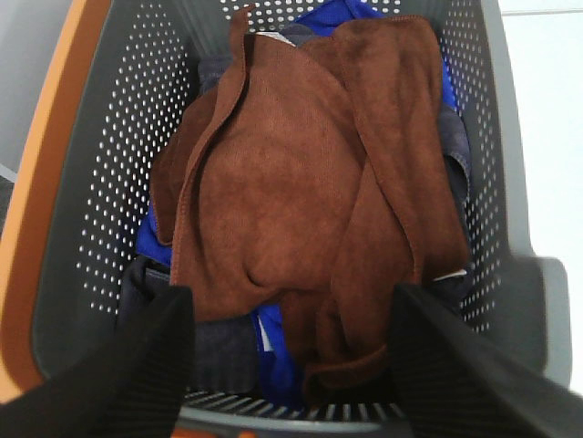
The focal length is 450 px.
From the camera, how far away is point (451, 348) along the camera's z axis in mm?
86

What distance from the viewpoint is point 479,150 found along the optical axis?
0.947ft

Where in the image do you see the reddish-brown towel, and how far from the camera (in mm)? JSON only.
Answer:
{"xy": [301, 192], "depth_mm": 288}

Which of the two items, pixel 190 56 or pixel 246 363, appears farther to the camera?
pixel 190 56

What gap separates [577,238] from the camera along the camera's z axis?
1.249ft

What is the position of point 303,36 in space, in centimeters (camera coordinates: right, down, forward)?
(1.3, -15.0, 41.6)

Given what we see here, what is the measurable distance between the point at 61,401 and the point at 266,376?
24.5 centimetres

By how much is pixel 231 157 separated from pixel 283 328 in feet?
0.384

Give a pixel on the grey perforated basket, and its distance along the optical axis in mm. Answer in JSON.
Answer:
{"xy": [109, 182], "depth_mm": 313}

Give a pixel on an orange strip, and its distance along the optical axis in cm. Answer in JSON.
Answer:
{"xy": [46, 182], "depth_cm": 24.8}

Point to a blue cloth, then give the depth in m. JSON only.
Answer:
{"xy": [149, 242], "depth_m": 0.330}

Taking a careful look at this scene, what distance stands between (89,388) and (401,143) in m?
0.282

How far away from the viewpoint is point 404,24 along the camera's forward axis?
15.36 inches

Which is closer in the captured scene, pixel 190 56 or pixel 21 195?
pixel 21 195

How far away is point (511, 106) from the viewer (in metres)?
0.251

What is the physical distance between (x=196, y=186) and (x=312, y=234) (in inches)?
3.36

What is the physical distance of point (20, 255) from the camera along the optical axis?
8.80 inches

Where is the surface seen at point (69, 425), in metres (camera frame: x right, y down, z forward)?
(-0.029, 0.030, 0.061)

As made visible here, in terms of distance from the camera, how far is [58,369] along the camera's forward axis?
0.777 ft

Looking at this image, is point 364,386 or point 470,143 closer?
point 364,386

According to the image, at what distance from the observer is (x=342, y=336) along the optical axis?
0.840ft
